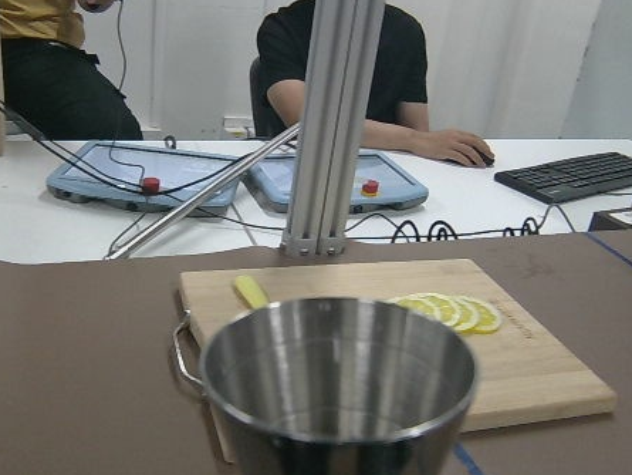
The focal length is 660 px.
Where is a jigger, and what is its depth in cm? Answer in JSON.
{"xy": [340, 396], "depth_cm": 14.8}
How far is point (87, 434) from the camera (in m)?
0.47
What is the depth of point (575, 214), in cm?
123.3
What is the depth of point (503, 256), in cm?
79.7
